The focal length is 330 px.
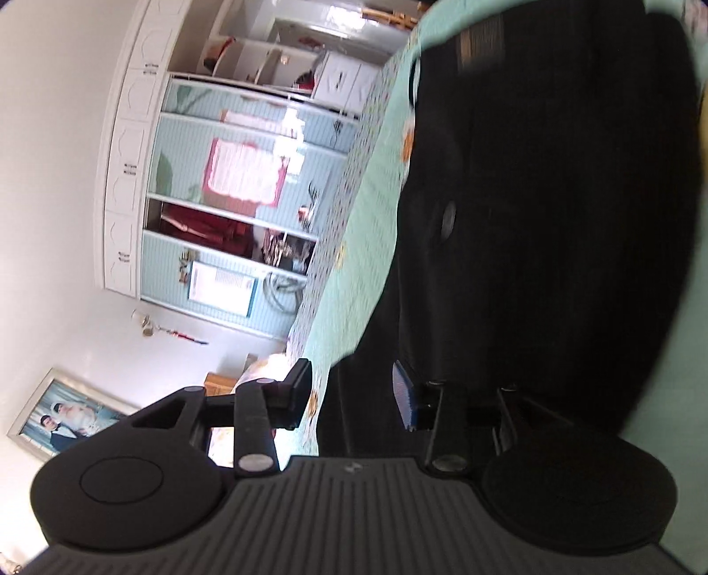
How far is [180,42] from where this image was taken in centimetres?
174.2

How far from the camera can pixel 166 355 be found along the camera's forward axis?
93.45 inches

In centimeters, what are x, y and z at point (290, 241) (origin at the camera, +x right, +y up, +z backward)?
(-55.6, 39.9, -269.4)

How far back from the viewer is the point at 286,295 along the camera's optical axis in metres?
2.877

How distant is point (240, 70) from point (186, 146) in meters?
0.770

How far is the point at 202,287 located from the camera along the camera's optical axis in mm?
2791

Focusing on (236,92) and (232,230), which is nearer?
(236,92)

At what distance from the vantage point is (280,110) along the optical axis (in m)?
2.119

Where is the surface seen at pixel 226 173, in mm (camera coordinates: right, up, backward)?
(-1009, 890, -2297)

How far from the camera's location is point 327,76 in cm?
198.6

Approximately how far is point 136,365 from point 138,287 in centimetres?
91.8

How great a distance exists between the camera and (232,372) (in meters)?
2.536

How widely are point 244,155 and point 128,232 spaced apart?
1.328m

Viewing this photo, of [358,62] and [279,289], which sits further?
[279,289]

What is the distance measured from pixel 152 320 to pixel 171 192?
3.870ft

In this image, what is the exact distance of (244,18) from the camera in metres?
2.157

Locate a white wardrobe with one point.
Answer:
(212,176)

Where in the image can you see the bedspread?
[367, 212]

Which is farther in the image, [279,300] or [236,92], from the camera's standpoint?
[279,300]
